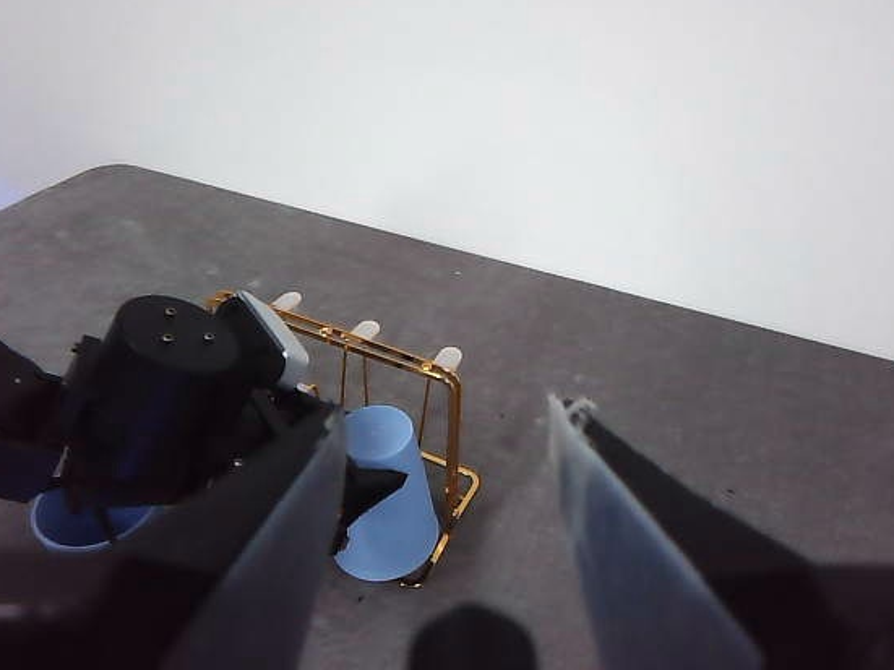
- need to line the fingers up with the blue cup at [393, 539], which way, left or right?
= left
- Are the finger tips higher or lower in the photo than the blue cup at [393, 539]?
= higher
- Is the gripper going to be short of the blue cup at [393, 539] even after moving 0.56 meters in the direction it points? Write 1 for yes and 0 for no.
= 0
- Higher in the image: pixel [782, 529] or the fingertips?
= the fingertips
